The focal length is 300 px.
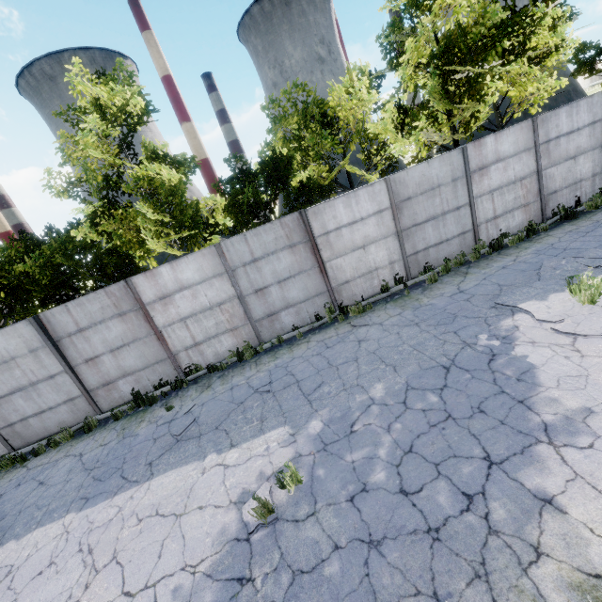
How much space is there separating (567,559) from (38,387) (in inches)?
498

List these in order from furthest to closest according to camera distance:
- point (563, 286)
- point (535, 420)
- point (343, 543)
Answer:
1. point (563, 286)
2. point (535, 420)
3. point (343, 543)

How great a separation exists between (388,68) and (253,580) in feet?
53.4

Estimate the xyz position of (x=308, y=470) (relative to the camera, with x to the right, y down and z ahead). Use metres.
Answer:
(0.14, 2.89, 5.12)

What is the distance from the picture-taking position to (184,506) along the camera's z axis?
537cm

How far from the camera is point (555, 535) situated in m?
3.25

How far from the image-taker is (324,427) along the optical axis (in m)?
5.90

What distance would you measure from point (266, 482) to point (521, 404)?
4384 millimetres

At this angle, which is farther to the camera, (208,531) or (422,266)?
(422,266)

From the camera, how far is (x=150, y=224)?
9453 millimetres

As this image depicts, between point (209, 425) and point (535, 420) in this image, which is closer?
point (535, 420)

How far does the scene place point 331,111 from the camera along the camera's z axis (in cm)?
1625

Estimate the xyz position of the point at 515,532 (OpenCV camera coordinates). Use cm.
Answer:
(242, 261, 339)

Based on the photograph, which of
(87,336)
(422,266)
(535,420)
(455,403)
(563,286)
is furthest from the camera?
(422,266)

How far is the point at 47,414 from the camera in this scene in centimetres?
969

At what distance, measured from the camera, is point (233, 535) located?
14.9 ft

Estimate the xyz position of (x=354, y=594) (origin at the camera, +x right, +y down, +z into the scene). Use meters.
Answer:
(0.60, 3.32, 3.41)

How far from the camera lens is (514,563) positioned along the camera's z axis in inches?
125

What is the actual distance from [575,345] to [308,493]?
17.8 ft

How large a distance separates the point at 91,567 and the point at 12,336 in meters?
7.27

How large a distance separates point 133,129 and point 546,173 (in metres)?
14.5

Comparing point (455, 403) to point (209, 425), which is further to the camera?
point (209, 425)

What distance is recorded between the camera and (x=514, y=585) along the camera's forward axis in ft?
9.91
